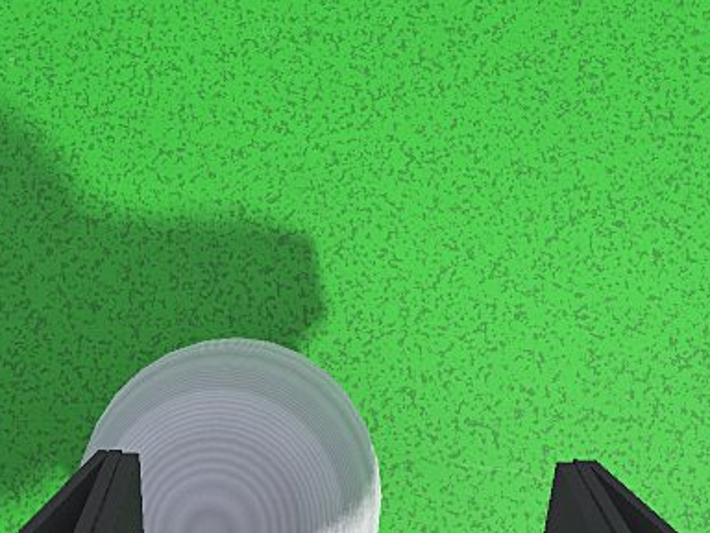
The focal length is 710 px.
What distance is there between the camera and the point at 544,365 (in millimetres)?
173

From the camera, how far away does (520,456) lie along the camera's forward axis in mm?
171

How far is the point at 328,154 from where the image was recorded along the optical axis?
0.173m

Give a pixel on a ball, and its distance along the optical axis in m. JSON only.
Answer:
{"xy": [243, 495], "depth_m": 0.113}

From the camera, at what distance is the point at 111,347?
0.550ft

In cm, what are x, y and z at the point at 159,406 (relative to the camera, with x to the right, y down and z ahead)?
(-3.3, 2.3, 12.0)

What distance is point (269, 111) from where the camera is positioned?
6.82 inches

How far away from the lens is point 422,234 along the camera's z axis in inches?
6.82

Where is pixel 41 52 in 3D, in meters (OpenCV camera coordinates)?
(-0.079, -0.054, 0.171)

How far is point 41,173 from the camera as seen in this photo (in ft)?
0.555

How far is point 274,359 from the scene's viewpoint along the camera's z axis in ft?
0.429
